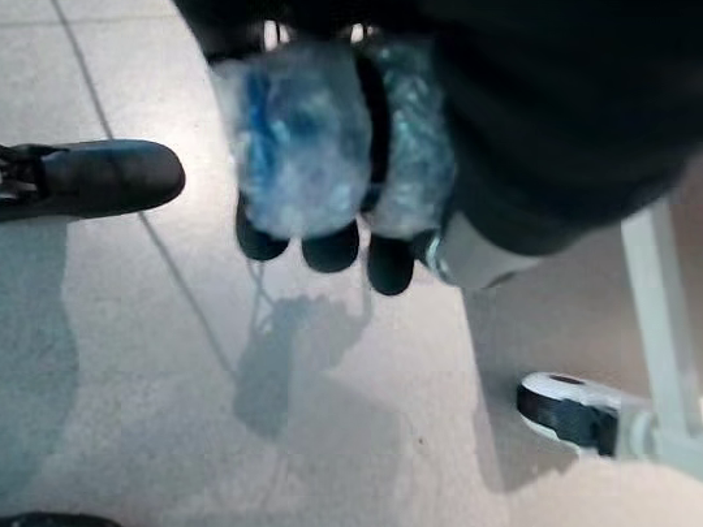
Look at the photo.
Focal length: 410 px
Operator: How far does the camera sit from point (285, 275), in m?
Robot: That's 0.453 meters.
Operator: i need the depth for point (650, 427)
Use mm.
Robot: 384 millimeters from the camera.
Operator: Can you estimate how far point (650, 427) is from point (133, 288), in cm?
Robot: Approximately 53.5 centimeters.
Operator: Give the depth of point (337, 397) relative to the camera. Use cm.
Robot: Roughly 45.9 centimeters from the viewpoint.
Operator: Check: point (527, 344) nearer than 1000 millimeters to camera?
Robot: Yes.
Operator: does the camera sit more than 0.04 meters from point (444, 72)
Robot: Yes.
